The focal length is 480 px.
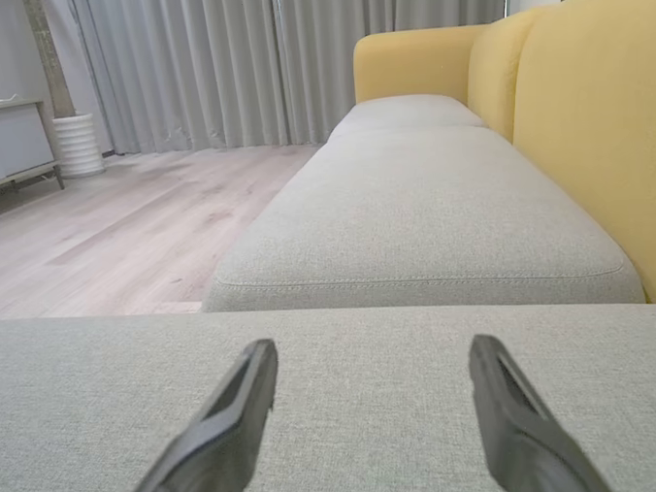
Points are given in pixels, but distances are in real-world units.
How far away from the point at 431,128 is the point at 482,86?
0.68 metres

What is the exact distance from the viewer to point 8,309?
1.42 metres

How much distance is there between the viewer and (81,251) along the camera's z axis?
1849 mm

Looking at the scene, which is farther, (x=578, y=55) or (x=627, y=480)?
(x=578, y=55)

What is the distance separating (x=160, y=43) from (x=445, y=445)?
3943 mm

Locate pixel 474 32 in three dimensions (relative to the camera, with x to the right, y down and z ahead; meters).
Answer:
(0.755, -1.090, 2.567)

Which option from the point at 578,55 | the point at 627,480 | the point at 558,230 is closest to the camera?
the point at 627,480

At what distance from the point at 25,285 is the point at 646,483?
5.779 feet

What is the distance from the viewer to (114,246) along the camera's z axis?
188.0 centimetres

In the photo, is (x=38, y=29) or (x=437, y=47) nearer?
(x=437, y=47)

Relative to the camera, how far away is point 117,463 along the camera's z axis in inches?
9.88

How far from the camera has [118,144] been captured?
397.2 centimetres

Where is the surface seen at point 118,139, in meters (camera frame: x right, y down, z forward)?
(-1.598, -0.804, 3.953)

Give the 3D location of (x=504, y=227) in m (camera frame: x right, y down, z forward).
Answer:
(0.234, -0.025, 0.628)

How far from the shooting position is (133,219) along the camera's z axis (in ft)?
7.23

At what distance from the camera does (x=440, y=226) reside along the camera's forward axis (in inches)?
25.19

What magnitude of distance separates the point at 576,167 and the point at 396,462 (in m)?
0.79

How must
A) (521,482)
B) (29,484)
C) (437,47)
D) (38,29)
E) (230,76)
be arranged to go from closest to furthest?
(521,482) < (29,484) < (437,47) < (38,29) < (230,76)

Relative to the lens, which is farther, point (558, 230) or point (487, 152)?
point (487, 152)

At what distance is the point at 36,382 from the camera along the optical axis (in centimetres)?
34.3

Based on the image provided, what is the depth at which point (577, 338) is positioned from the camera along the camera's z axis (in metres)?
0.34

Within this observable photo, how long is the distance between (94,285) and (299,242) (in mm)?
1111

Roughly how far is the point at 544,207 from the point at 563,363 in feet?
1.48
